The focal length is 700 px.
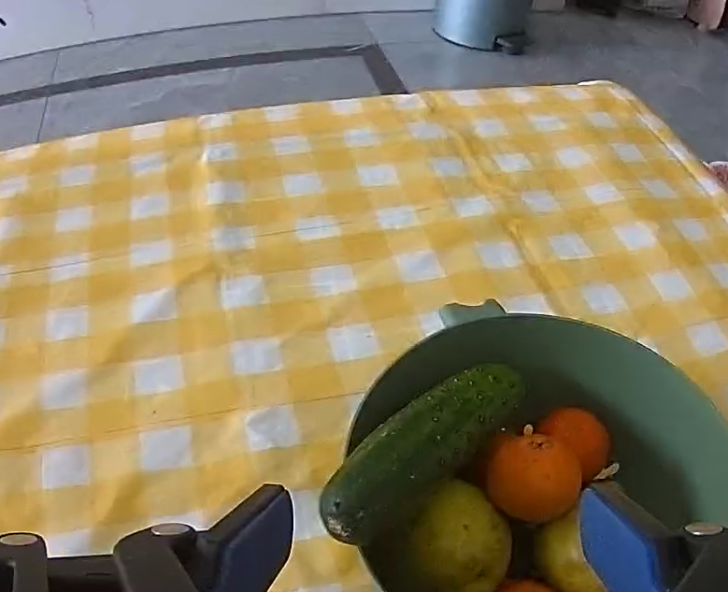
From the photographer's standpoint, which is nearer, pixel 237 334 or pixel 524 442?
pixel 524 442

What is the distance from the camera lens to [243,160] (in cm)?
56.9

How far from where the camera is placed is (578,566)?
287mm

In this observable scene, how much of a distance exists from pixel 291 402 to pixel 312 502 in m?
0.07

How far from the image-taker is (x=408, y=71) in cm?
153.9

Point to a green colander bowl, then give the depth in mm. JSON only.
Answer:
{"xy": [666, 382], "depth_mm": 335}

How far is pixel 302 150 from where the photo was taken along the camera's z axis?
0.58 meters

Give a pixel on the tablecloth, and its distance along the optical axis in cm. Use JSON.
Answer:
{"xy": [104, 287], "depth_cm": 46.3}

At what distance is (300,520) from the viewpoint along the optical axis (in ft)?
1.15

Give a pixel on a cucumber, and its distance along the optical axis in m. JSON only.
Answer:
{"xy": [422, 447], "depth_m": 0.274}

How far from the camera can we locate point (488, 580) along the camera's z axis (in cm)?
28.9

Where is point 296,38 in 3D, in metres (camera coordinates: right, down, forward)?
(-0.172, -0.623, 1.617)

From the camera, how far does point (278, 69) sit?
1.51 metres

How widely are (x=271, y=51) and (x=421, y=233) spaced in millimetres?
1210

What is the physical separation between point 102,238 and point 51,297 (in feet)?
0.21

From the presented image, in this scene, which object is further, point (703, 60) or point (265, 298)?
point (703, 60)

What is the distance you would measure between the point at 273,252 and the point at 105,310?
126 millimetres

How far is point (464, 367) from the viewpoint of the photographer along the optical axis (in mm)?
354

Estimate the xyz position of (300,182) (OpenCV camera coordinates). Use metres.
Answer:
(-0.051, -0.090, 0.551)

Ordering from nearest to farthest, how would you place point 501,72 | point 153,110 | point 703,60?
point 153,110, point 501,72, point 703,60
